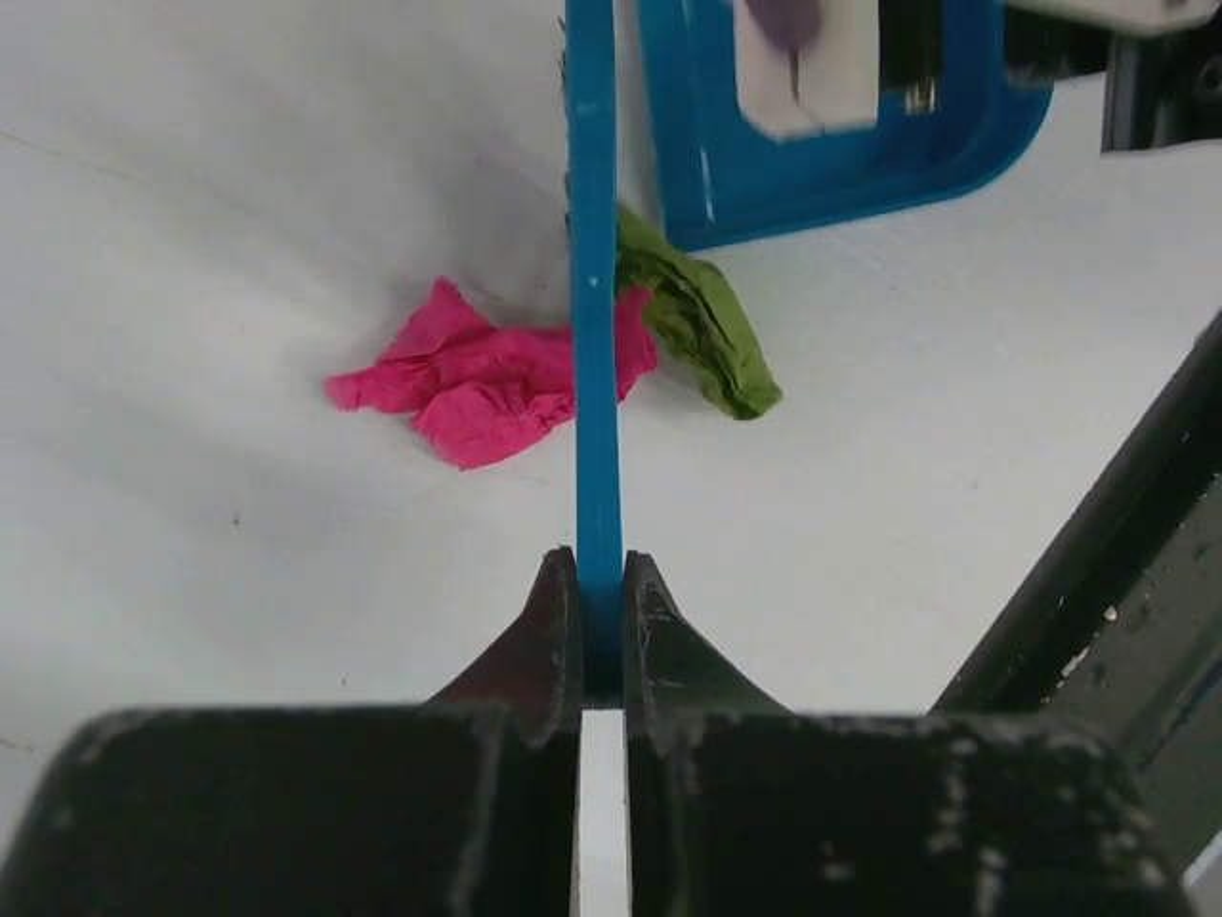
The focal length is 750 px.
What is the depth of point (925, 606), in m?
0.30
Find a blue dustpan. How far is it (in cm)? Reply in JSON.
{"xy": [736, 186], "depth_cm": 24.4}
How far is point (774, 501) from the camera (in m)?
0.28
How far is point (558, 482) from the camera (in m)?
0.27
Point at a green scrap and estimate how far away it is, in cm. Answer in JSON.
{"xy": [697, 316], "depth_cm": 24.5}
